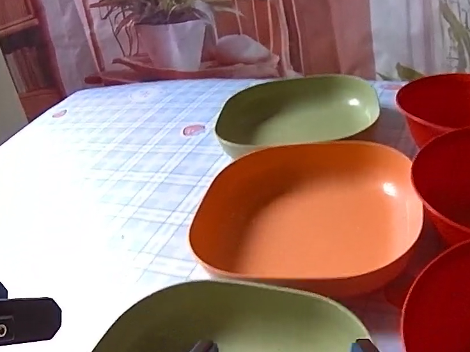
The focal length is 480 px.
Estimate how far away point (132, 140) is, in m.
0.497
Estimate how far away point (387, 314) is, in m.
0.261
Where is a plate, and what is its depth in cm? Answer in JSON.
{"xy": [332, 107], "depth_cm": 46.7}
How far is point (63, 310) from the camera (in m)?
0.309
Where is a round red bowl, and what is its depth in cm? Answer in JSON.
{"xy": [435, 103], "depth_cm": 39.7}
